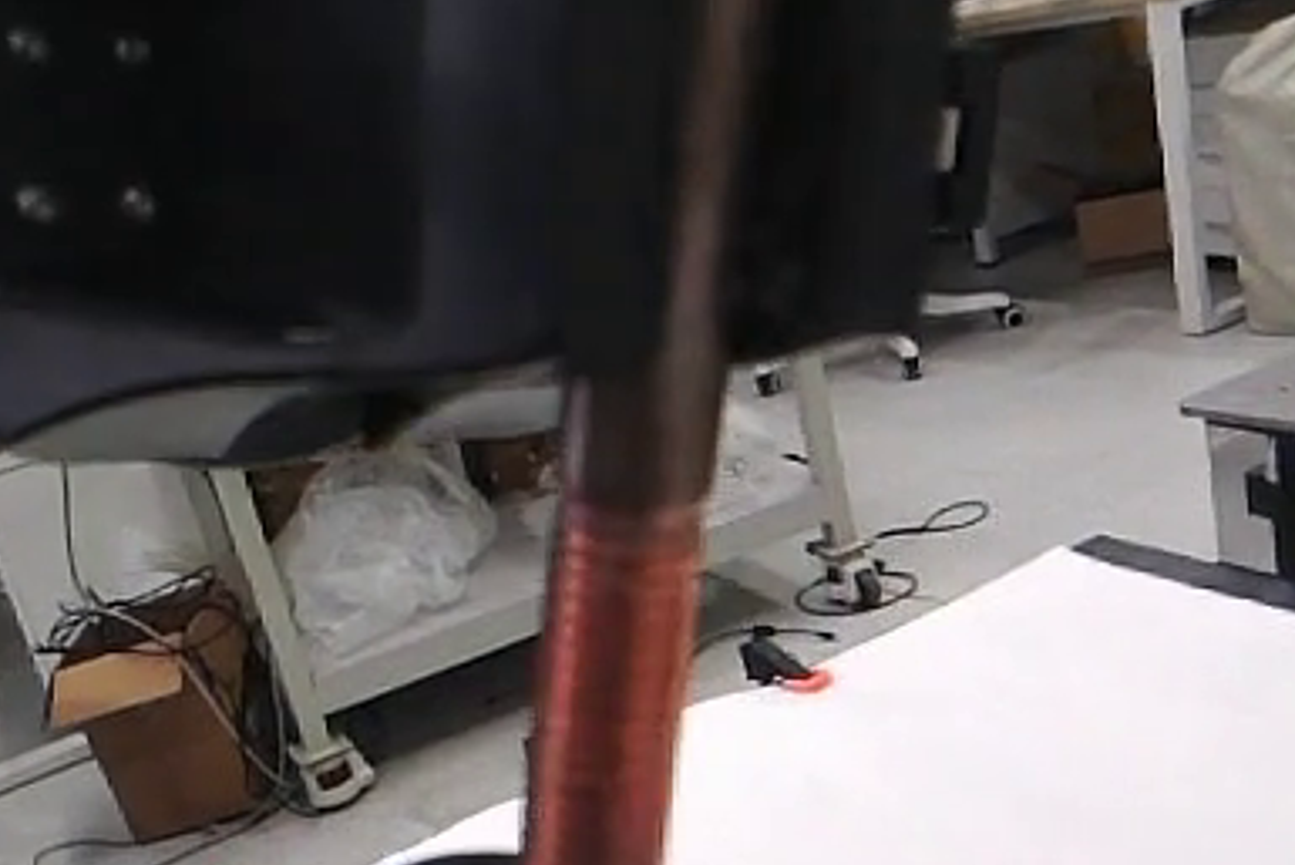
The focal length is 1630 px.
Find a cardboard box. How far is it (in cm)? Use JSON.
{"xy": [169, 755], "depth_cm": 260.6}
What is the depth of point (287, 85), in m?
0.118
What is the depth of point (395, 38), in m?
0.108
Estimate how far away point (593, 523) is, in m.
0.097
